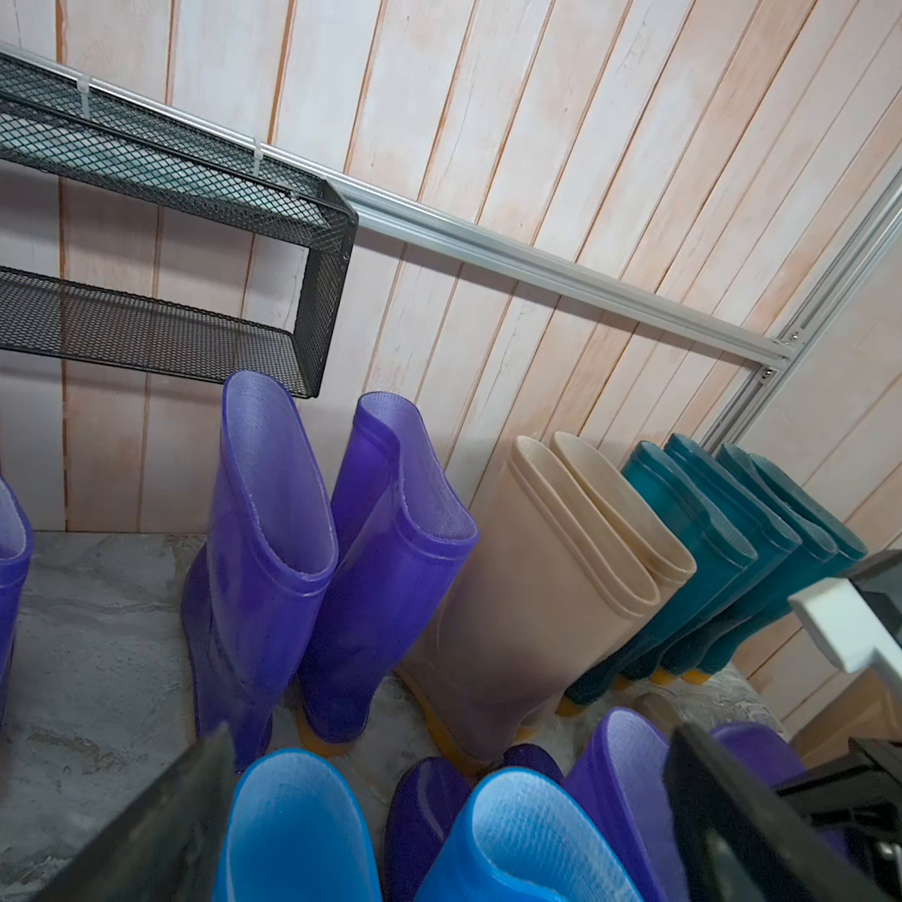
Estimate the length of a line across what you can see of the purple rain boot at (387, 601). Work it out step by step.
Actual span ≈ 25.2 cm
Opposite edges: (362, 731), (423, 423)
Span in pixels = √((423 - 362)² + (731 - 423)²) = 314 px
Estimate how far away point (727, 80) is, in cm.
52.6
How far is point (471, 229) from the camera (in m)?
0.471
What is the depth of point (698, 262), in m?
0.649
